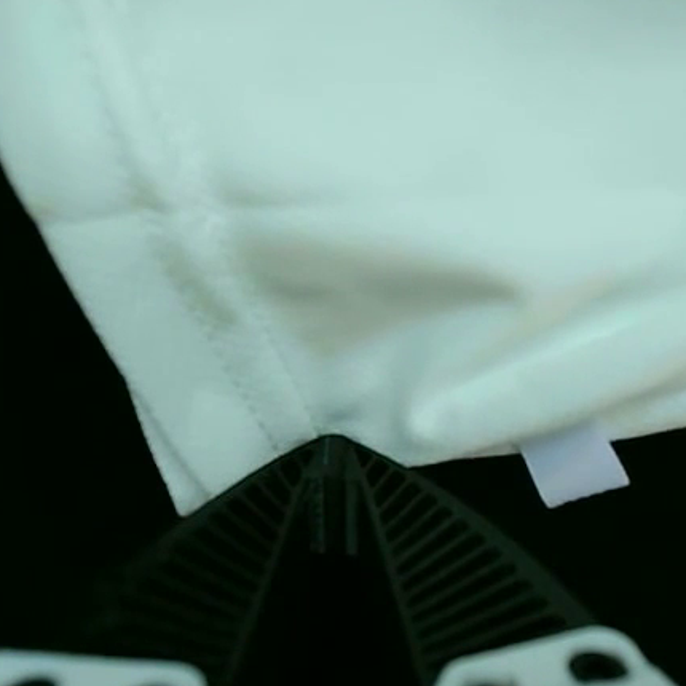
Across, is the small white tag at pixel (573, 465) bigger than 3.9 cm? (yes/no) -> No
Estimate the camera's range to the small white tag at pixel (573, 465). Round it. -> 15 cm, roughly.
